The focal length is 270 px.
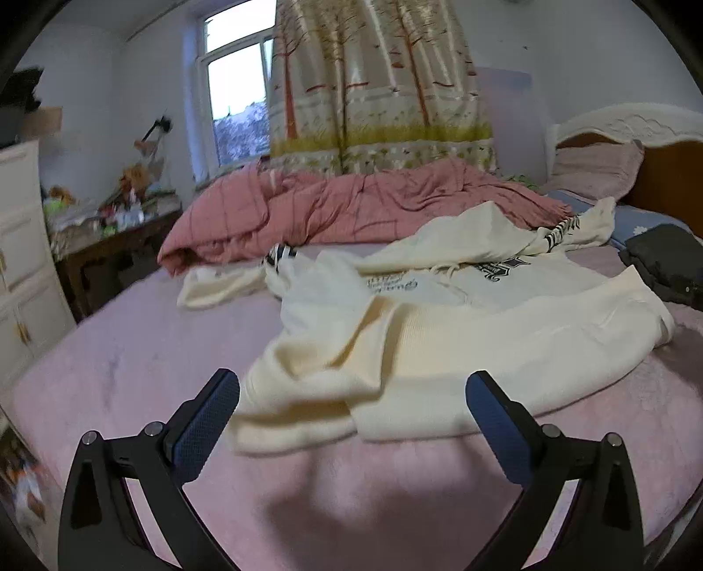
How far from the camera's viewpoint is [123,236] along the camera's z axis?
1.017m

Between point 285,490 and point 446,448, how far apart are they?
0.398 feet

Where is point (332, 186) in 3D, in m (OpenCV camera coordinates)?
(-0.055, -0.350, 0.829)

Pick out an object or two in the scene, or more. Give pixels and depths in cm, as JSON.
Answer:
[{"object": "pink bed sheet", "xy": [145, 351], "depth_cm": 34.4}, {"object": "red quilt", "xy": [351, 206], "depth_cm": 78.2}]

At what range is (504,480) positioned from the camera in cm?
12.9

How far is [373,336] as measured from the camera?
0.202m

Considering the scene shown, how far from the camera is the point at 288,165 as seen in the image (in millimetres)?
1222

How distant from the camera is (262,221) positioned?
722mm

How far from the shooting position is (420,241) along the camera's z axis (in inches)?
20.60

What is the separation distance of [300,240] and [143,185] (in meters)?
1.432

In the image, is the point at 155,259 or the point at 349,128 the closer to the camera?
the point at 349,128

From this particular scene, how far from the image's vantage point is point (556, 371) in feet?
0.519

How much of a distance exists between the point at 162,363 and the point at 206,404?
32.9cm

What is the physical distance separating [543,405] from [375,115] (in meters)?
1.348

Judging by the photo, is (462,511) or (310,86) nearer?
(462,511)

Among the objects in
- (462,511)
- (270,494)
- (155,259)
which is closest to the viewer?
(462,511)

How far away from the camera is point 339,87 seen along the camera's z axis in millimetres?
1097

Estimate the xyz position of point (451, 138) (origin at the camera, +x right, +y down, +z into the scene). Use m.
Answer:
(0.516, -0.794, 1.143)
